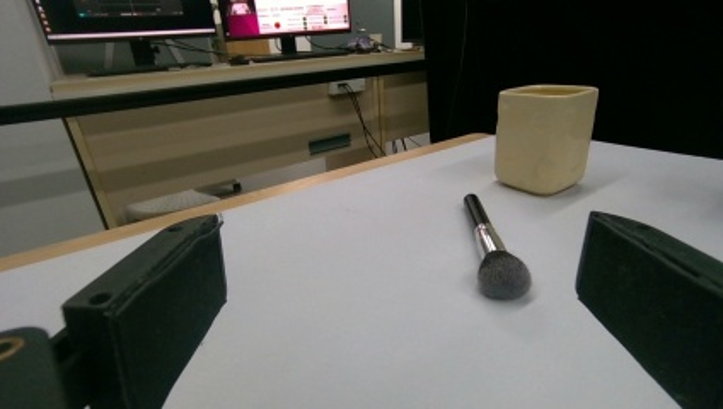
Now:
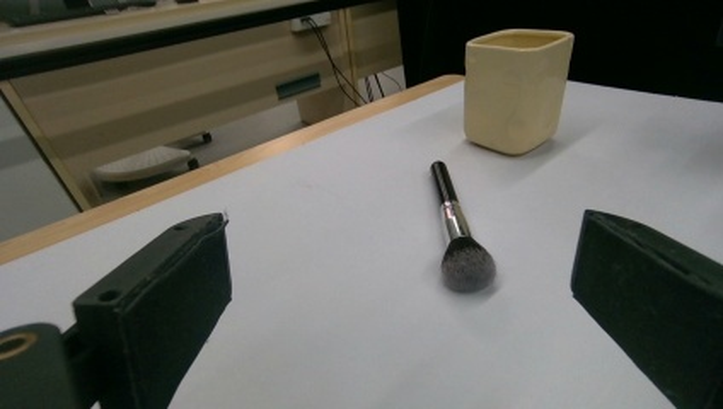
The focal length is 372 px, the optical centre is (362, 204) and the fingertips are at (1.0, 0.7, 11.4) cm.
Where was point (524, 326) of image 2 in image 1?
[562, 330]
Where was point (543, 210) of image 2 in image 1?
[574, 239]
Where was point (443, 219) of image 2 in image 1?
[477, 238]
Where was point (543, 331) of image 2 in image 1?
[581, 335]
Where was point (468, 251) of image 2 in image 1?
[504, 258]
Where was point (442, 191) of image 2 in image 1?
[475, 218]
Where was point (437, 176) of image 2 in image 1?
[470, 206]
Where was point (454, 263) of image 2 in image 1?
[491, 268]
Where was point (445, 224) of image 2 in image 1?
[480, 242]
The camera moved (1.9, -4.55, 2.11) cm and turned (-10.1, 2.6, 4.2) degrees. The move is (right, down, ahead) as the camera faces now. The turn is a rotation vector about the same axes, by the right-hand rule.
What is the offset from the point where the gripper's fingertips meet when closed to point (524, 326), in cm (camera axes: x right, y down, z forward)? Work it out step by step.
Same point in image 1: (562, 330)
Lens distortion: small
With the camera's turn undone = (562, 330) rotated by (10.1, -2.6, -4.2) degrees = (539, 245)
Shift in y = 245 − 326 = -81 px
Pixels from centre = 245 − 204 = 41 px
Depth = (focal length × move down − pixels from centre × move ahead) / shift = (372 × (-4.55) − 41 × 2.11) / (-81) = (-1692.6 − 86.51) / (-81) = -1779.11 / (-81) = 22.0 cm
Right of the camera = (x − centre x) × depth / focal length = (524 − 362) × 22.0 / 372 = 9.6 cm
Down from the camera = (y − centre y) × depth / focal length = (326 − 204) × 22.0 / 372 = 7.2 cm
Offset = (right, down, depth) − fingertips = (9.6, 7.2, 22.0) − (1.0, 0.7, 11.4) = (8.6, 6.5, 10.6) cm
Between the fingers? no
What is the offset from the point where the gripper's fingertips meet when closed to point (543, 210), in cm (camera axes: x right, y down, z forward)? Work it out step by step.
Same point in image 1: (574, 239)
Lens distortion: small
With the camera's turn undone = (574, 239) rotated by (10.1, -2.6, -4.2) degrees = (552, 159)
Shift in y = 159 − 210 = -51 px
Pixels from centre = 159 − 204 = -45 px
Depth = (focal length × move down − pixels from centre × move ahead) / shift = (372 × (-4.55) − (-45) × 2.11) / (-51) = (-1692.6 − (-94.95)) / (-51) = -1597.65 / (-51) = 31.3 cm
Right of the camera = (x − centre x) × depth / focal length = (543 − 362) × 31.3 / 372 = 15.2 cm
Down from the camera = (y − centre y) × depth / focal length = (210 − 204) × 31.3 / 372 = 0.5 cm
Offset = (right, down, depth) − fingertips = (15.2, 0.5, 31.3) − (1.0, 0.7, 11.4) = (14.2, -0.2, 19.9) cm
Between the fingers? no
